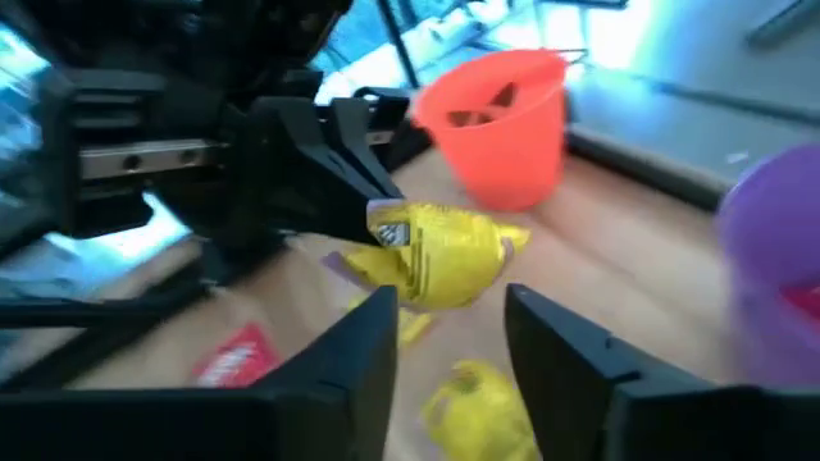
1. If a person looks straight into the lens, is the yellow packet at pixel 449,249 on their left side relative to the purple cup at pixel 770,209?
no
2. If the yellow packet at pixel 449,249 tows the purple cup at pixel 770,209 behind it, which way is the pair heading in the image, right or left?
left
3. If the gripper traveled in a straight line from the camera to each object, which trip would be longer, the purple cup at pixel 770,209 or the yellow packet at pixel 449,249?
the purple cup
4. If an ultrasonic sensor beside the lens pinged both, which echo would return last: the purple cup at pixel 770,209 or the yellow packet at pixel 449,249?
the purple cup
